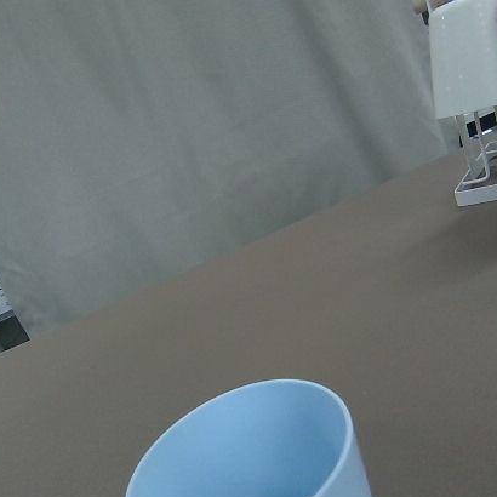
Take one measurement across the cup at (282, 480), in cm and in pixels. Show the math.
Real span ≈ 7.8 cm
Edges: (130, 480), (367, 480)
Apparent span = 367 − 130 = 237 px
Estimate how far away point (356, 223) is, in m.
0.578
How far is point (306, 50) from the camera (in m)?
1.132
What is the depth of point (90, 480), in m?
0.355
